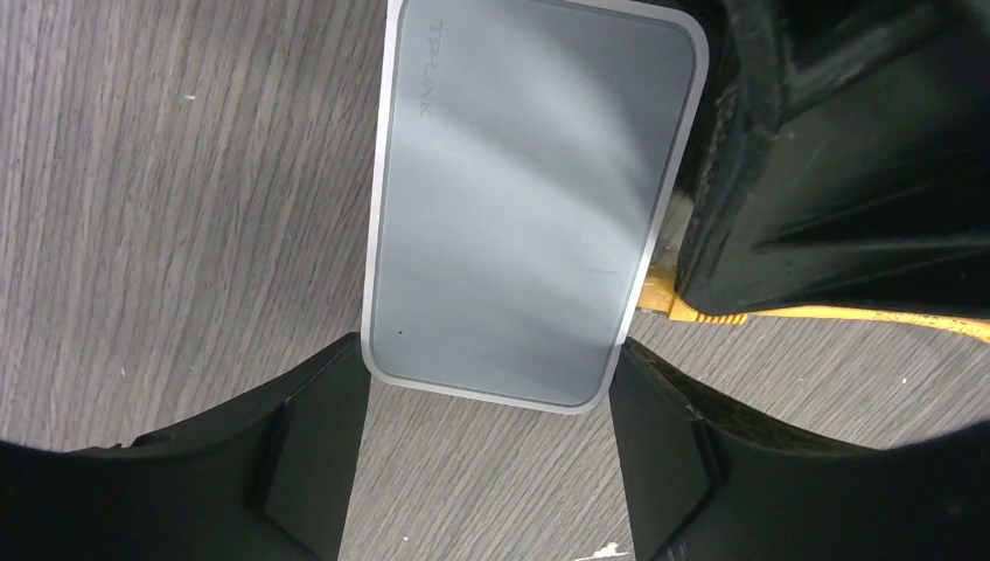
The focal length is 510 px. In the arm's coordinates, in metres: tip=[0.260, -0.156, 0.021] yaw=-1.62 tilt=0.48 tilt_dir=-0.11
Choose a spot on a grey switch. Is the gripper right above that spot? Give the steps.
Grey switch: at (531, 209)
Spot straight below the gripper: (484, 343)
Error right in the picture: about 0.012 m
Error up in the picture: about 0.044 m
Picture right, in the arm's axes = (cos(yaw), sin(yaw)) = (cos(-1.62), sin(-1.62)) = (-0.049, -0.999)
Picture up, in the arm's axes = (-sin(yaw), cos(yaw)) = (0.999, -0.049)
Move = error right * picture right + error up * picture up = 0.012 * (-0.049, -0.999) + 0.044 * (0.999, -0.049) = (0.043, -0.014) m
Target = tip + move = (0.260, -0.156) + (0.043, -0.014) = (0.303, -0.170) m
Length of the move = sqrt(0.043^2 + (-0.014)^2) = 0.045 m
Lined up (within 0.02 m)? 0.045 >= 0.02, so no
